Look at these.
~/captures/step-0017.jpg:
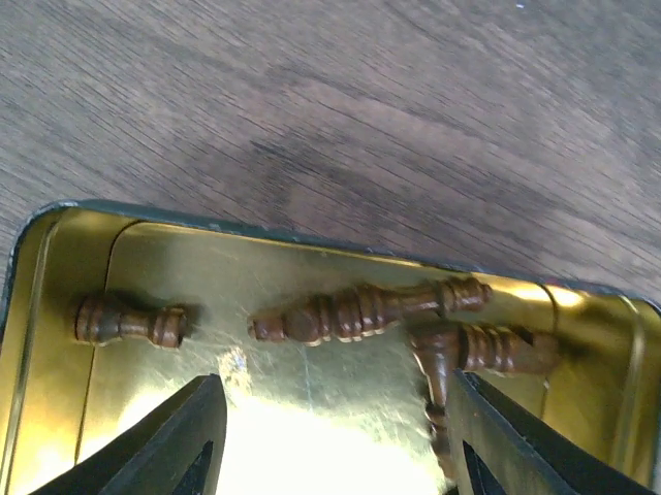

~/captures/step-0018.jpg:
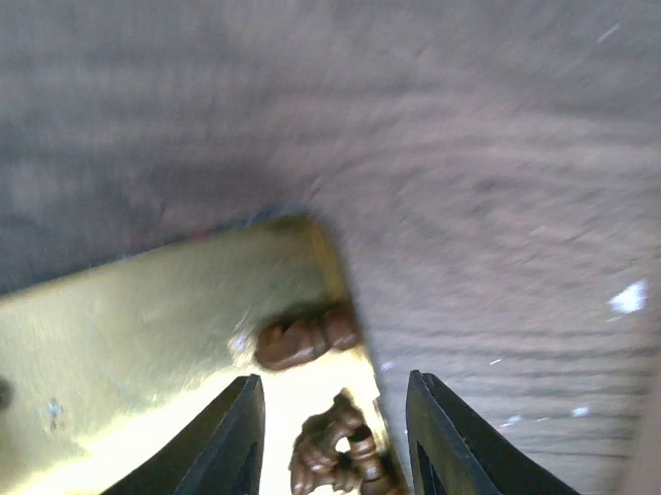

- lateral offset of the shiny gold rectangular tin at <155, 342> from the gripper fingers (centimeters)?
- My estimate is 7 centimetres to the left.
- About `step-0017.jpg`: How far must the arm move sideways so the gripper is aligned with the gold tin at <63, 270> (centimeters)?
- Something like 8 centimetres to the left.
